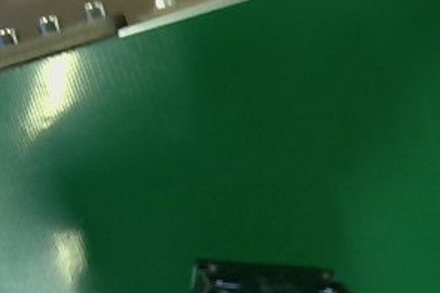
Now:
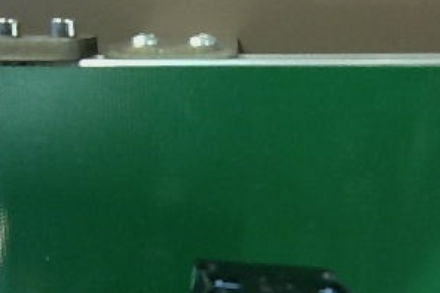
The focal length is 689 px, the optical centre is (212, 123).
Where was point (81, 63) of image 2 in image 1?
[120, 33]
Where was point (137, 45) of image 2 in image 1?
[159, 6]
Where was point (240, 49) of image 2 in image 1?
out of view
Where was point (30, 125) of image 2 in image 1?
[92, 98]
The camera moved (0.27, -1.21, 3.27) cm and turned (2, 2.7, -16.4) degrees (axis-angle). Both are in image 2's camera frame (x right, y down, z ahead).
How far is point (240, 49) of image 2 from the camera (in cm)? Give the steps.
Same point in image 1: out of view, so can't triangulate
Estimated depth ~ 23.9 cm
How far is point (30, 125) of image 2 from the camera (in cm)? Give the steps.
Same point in image 1: (92, 98)
Lens distortion: small
With the camera's turn undone = (92, 98) rotated by (-2, -2.7, 16.4) degrees = (68, 84)
Shift in y = 84 - 125 = -41 px
Pixels from centre = 84 - 123 = -39 px
Depth = (focal length * move down - pixels from centre * move ahead) / shift = (689 * (-1.21) - (-39) * 3.27) / (-41) = (-833.69 - (-127.53)) / (-41) = -706.16 / (-41) = 17.2 cm
